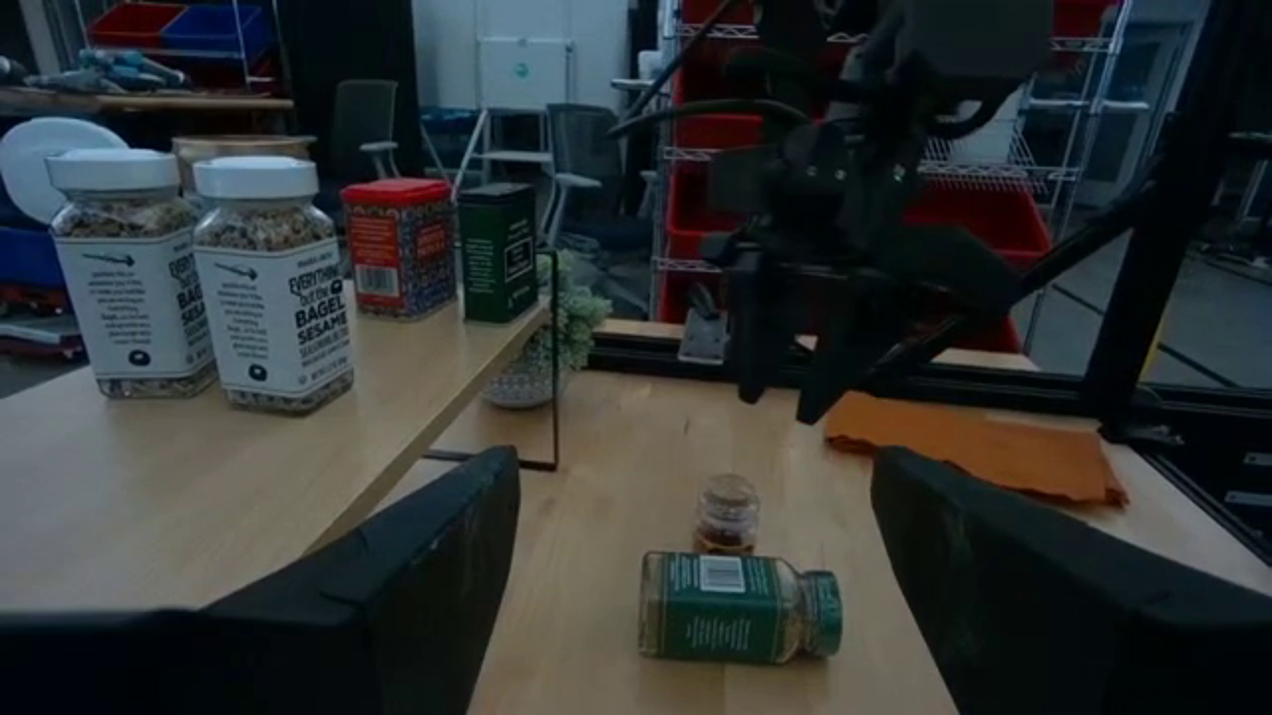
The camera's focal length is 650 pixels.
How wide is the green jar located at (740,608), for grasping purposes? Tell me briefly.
It measures about 5.4 cm.
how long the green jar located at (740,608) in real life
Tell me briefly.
I'd put the green jar located at (740,608) at 10.6 cm.
